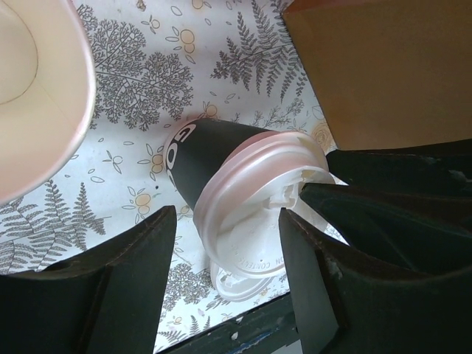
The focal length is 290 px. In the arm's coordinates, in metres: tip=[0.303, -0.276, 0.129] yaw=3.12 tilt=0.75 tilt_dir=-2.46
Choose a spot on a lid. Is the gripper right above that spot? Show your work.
Lid: pixel (234, 287)
Spot straight below the gripper: (227, 214)
Offset right in the picture ≈ 0.076 m
Offset up in the picture ≈ -0.169 m
Picture right, in the arm's axes = (cos(yaw), sin(yaw)) = (cos(3.12), sin(3.12)) = (-1.000, 0.022)
Picture up, in the arm's axes = (-sin(yaw), cos(yaw)) = (-0.022, -1.000)
Move = offset right · picture right + offset up · picture up = 0.076 · (-1.000, 0.022) + (-0.169) · (-0.022, -1.000) = (-0.072, 0.171) m
Target = tip + move = (0.303, -0.276) + (-0.072, 0.171) = (0.231, -0.105) m
Length of the move = √((-0.072)² + 0.171²) = 0.186 m
Lined up (within 0.02 m)? 0.186 ≥ 0.02, so no
